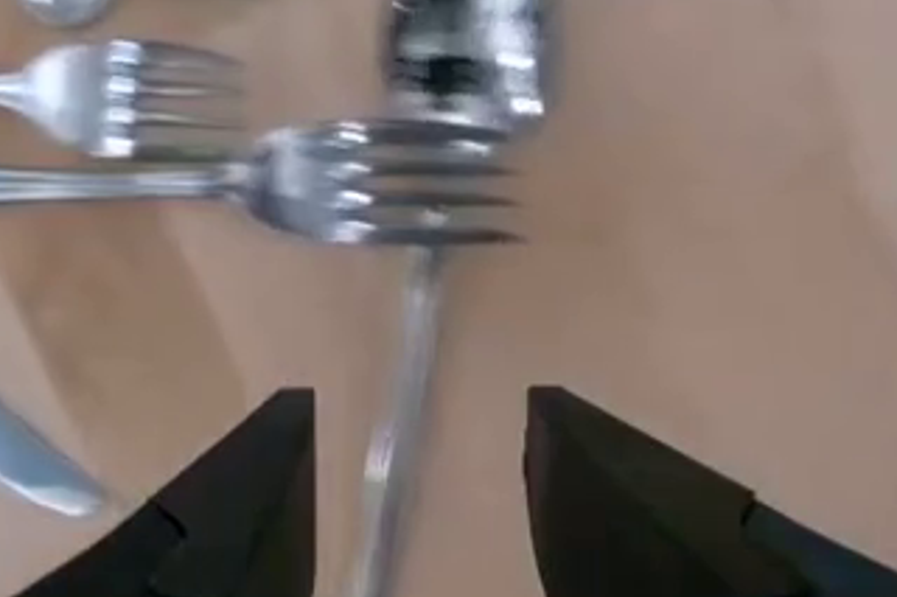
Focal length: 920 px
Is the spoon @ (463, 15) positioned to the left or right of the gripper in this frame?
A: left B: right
B
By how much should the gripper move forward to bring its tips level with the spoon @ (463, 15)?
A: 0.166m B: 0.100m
B
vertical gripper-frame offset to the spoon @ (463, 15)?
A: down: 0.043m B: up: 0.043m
B
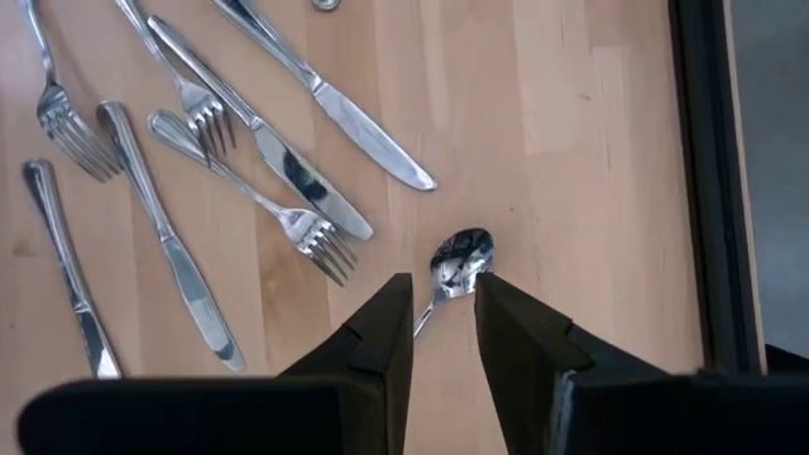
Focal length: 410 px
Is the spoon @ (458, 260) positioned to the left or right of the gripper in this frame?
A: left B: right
B
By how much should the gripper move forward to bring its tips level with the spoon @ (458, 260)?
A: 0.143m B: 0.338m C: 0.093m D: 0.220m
A
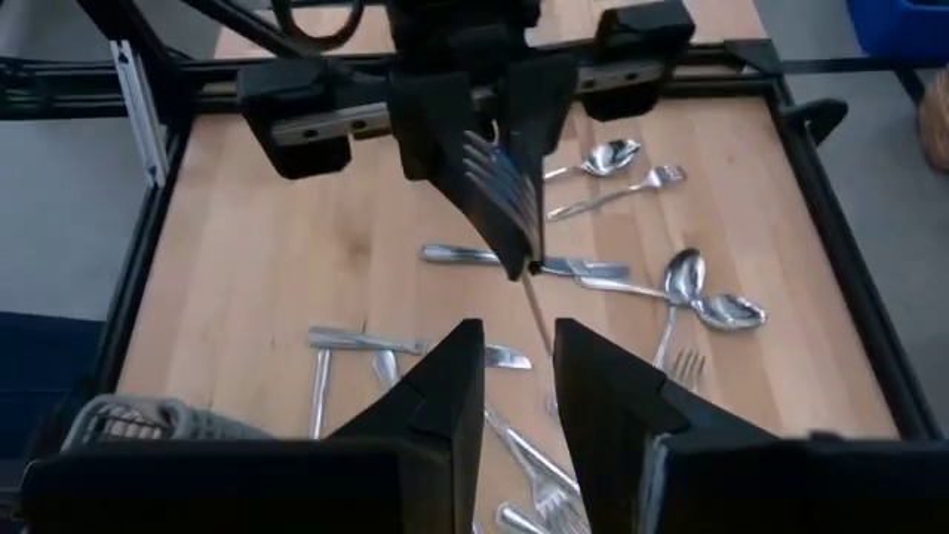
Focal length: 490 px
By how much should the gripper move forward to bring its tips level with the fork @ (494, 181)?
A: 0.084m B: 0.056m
A
